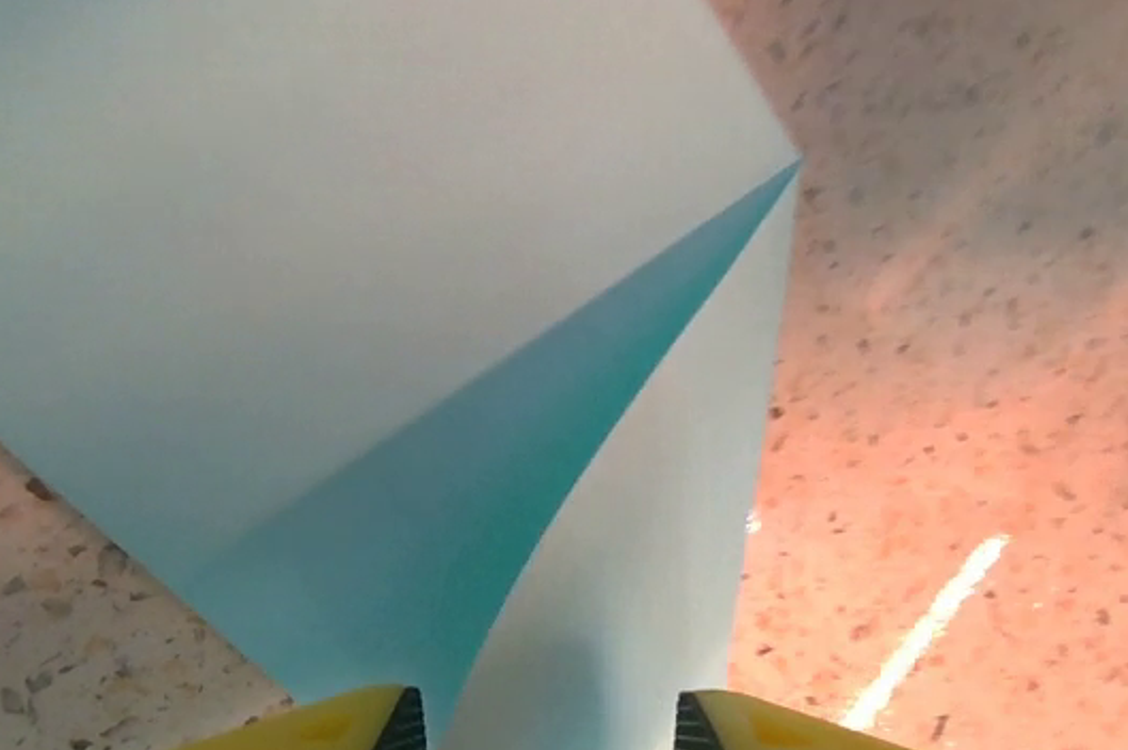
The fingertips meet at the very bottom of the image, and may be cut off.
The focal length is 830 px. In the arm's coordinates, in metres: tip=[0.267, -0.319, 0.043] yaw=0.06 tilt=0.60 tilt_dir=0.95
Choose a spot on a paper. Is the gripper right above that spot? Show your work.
Paper: at (280, 222)
Where the gripper would land: (482, 666)
Offset right in the picture: about -0.025 m
Offset up in the picture: about 0.061 m
Picture right, in the arm's axes = (cos(yaw), sin(yaw)) = (cos(0.06), sin(0.06)) = (0.998, 0.060)
Picture up, in the arm's axes = (-sin(yaw), cos(yaw)) = (-0.060, 0.998)
Move = offset right * picture right + offset up * picture up = -0.025 * (0.998, 0.060) + 0.061 * (-0.060, 0.998) = (-0.029, 0.059) m
Target = tip + move = (0.267, -0.319) + (-0.029, 0.059) = (0.238, -0.260) m
Length of the move = sqrt((-0.029)^2 + 0.059^2) = 0.066 m
Lined up (within 0.02 m)? 0.066 >= 0.02, so no
